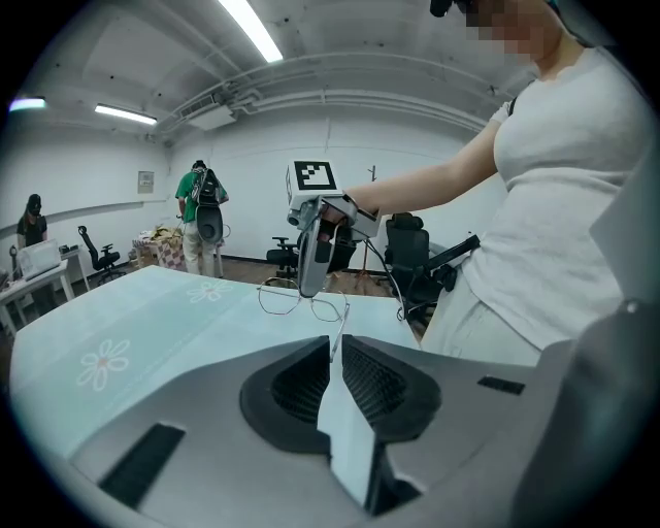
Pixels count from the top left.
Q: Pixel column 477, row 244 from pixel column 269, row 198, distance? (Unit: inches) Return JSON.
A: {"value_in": 115.6}
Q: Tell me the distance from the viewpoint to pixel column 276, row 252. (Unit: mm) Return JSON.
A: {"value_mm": 1917}
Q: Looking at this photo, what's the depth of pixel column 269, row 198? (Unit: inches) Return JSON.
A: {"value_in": 100.6}
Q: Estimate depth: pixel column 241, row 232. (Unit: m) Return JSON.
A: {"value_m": 2.729}
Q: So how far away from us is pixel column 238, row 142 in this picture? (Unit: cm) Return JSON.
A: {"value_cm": 228.8}
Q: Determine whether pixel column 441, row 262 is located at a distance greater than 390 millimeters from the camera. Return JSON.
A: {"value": false}
